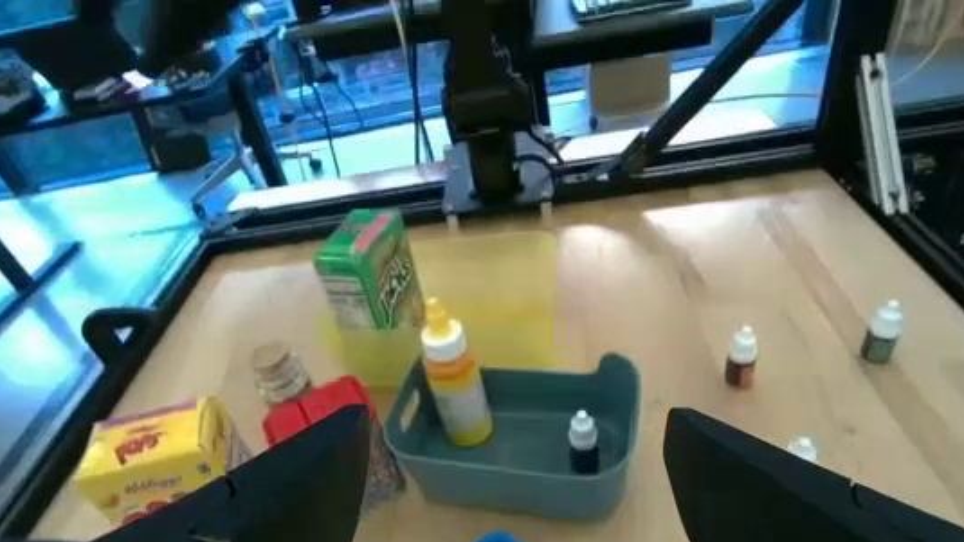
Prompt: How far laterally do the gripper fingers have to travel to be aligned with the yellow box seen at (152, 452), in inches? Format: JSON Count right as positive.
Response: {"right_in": -7}

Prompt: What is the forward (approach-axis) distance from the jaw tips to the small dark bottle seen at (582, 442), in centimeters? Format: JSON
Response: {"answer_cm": 22}

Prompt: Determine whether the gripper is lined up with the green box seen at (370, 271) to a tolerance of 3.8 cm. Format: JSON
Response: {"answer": false}

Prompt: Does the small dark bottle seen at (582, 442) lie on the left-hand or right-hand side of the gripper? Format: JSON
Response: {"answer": "right"}

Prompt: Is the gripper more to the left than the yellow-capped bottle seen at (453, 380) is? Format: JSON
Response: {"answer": false}

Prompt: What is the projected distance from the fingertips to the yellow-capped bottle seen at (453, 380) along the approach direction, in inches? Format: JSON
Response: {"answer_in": 10}

